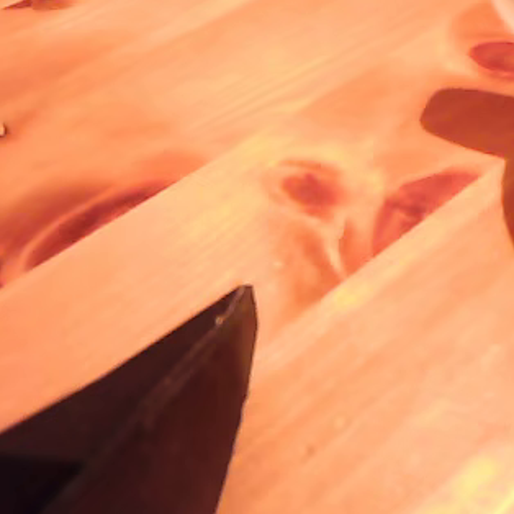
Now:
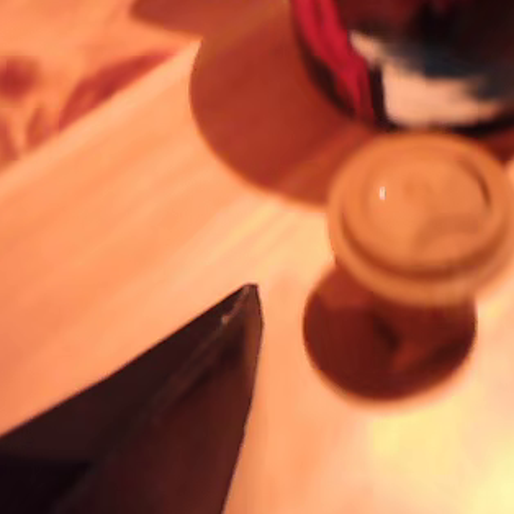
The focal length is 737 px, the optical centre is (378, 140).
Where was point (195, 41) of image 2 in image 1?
[499, 162]
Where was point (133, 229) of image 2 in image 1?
[481, 383]
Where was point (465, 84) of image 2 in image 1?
out of view
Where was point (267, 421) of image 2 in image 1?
out of view
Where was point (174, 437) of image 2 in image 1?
on the gripper
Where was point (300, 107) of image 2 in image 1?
out of view
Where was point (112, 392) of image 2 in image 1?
on the gripper
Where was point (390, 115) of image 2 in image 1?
out of view
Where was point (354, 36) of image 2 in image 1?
out of view
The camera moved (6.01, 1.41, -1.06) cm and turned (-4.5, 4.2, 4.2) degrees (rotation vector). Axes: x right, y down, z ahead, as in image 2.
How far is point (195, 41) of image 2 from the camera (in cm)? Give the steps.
Same point in image 1: (499, 162)
Lens distortion: small
Without the rotation = (499, 162) rotated by (4.5, -4.2, -4.2) degrees = (443, 97)
Disparity in x = 443 - 195 = 248 px
Pixels from centre = 443 - 378 = 65 px
Depth = (focal length * move right - pixels from centre * move ahead) / disparity = (737 * 6.01 - 65 * (-1.06)) / 248 = (4429.37 - (-68.9)) / 248 = 4498.27 / 248 = 18.1 cm
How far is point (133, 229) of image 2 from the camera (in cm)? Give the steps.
Same point in image 1: (481, 383)
Lens distortion: small
Without the rotation = (481, 383) rotated by (4.5, -4.2, -4.2) degrees = (440, 313)
Disparity in x = 440 - 133 = 307 px
Pixels from centre = 440 - 378 = 62 px
Depth = (focal length * move right - pixels from centre * move ahead) / disparity = (737 * 6.01 - 62 * (-1.06)) / 307 = (4429.37 - (-65.72)) / 307 = 4495.09 / 307 = 14.6 cm
